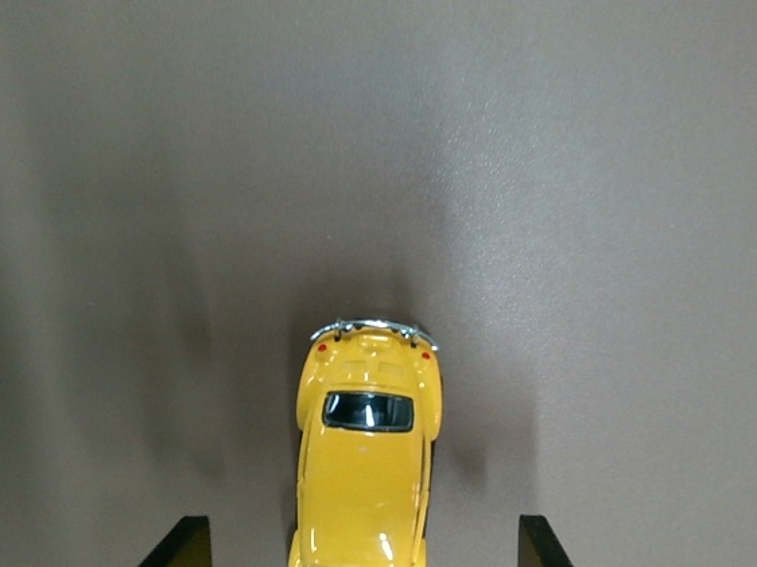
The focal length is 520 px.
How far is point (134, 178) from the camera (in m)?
0.162
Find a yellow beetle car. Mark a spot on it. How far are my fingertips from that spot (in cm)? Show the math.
Where the fingertips would meet: pixel (366, 526), depth ~ 16.4 cm
Yellow beetle car: pixel (369, 403), depth ~ 14.5 cm
Ahead = object depth - fingertip depth = 14.5 - 16.4 = -1.9 cm
Right of the fingertips ~ 0.2 cm
Down from the fingertips ~ -4.2 cm
Distance = sqrt(ahead**2 + right**2 + down**2) = sqrt((-1.9)**2 + 0.2**2 + (-4.2)**2) = 4.6 cm
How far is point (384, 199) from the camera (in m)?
0.165
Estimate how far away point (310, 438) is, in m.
0.145
